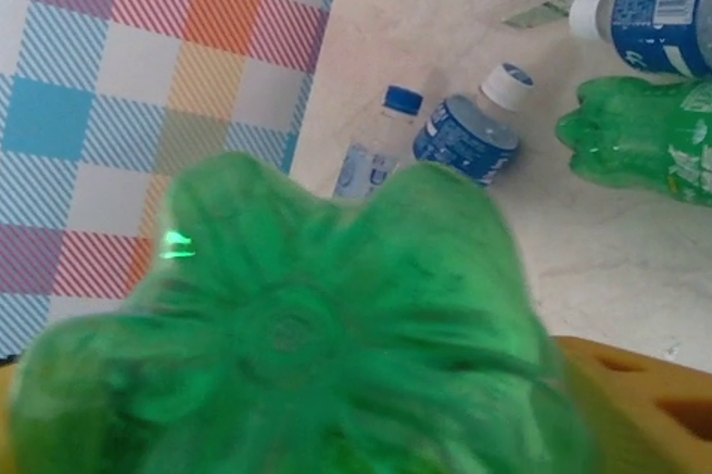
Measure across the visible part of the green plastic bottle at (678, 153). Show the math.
True span ~ 5.5 cm
Edges: (677, 199), (681, 84)
Apparent span = sqrt((681 - 677)**2 + (199 - 84)**2) = 115 px
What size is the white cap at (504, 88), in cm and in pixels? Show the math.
True span ~ 2.6 cm
Edges: (496, 102), (519, 68)
Apparent span = sqrt((519 - 496)**2 + (102 - 68)**2) = 41 px
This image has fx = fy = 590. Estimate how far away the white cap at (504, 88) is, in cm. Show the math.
Distance = focal length * true span / apparent span = 590 * 2.6 / 41 = 37.4 cm
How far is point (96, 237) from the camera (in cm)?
73.2
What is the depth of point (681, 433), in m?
0.061
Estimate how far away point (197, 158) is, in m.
0.766
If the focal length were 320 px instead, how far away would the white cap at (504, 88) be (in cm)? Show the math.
Distance = focal length * true span / apparent span = 320 * 2.6 / 41 = 20.3 cm
